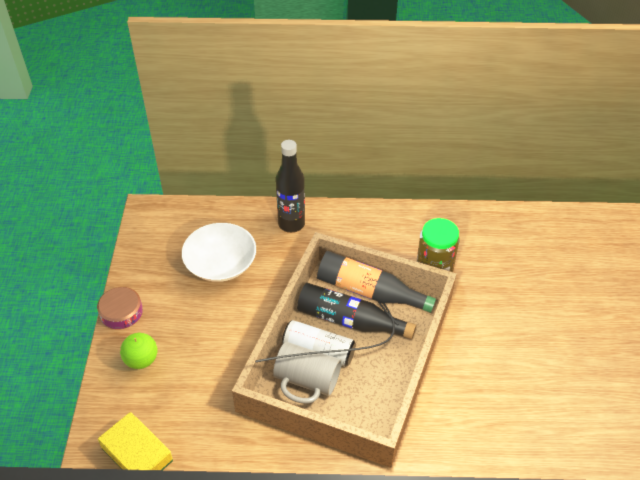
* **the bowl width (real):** 0.15 metres
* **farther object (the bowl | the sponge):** the bowl
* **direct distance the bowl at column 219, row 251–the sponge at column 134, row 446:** 0.48 metres
